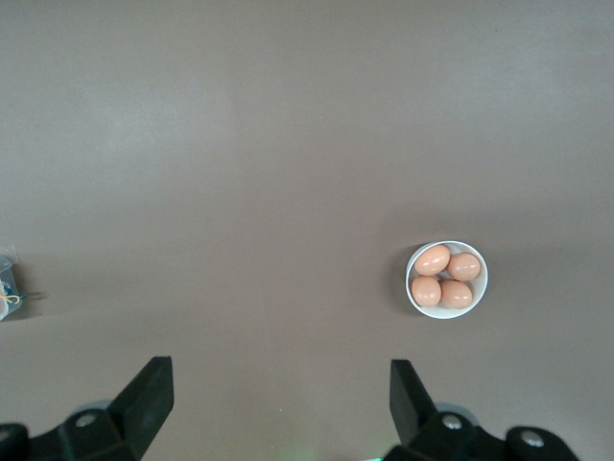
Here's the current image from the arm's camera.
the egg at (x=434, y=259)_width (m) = 0.038
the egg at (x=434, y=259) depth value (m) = 0.530
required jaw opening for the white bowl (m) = 0.116
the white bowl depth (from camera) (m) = 0.542
